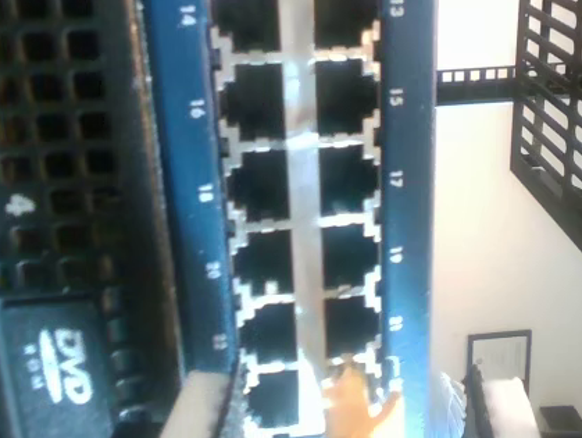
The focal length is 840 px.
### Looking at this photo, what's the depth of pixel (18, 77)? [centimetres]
12 centimetres or so.

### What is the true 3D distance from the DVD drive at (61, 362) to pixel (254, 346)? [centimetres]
Around 3 centimetres, point to point.

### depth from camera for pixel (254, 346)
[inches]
The camera is 6 inches from pixel (254, 346).

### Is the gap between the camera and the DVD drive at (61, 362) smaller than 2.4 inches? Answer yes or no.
no

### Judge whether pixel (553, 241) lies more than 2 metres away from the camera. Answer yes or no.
yes

